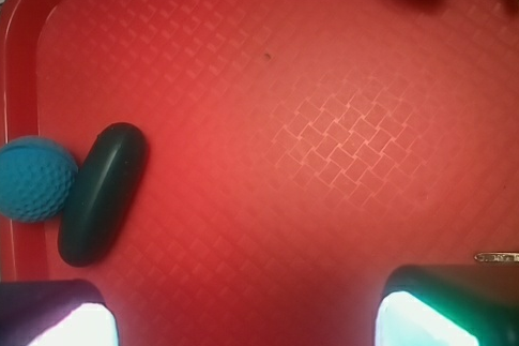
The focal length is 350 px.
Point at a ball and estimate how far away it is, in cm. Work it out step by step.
Position in the image: (31, 173)
Edges: (11, 219), (44, 138)
Size in pixels = √((44 - 11)² + (219 - 138)²) = 87 px
Real size ≈ 4.1 cm
Distance from the camera = focal length · real size / size in pixels = 350 · 4.1 / 87 = 16.5 cm
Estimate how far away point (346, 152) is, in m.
0.161
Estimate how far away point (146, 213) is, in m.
0.179
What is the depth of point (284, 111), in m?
0.167
